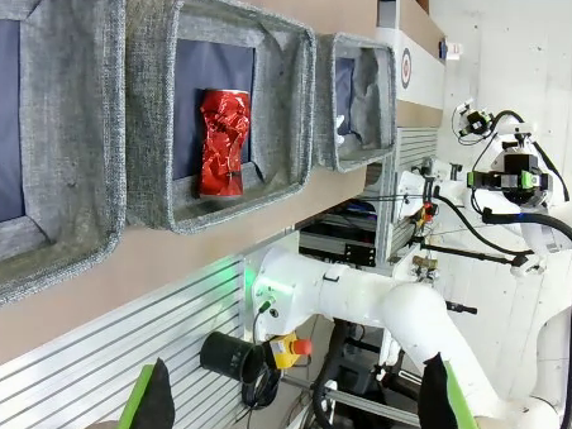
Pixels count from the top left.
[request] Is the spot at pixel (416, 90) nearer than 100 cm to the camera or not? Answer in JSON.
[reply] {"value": false}
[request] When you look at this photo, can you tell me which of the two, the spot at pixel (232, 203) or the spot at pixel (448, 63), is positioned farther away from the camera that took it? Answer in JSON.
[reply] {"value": "spot at pixel (448, 63)"}
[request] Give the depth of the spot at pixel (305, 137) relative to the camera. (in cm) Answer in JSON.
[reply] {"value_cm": 61.5}
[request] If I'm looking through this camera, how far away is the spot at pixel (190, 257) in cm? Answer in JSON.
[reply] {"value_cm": 55.0}
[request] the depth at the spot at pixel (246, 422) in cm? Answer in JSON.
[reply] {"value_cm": 110.6}
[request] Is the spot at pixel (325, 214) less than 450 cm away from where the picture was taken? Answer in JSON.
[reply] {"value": true}
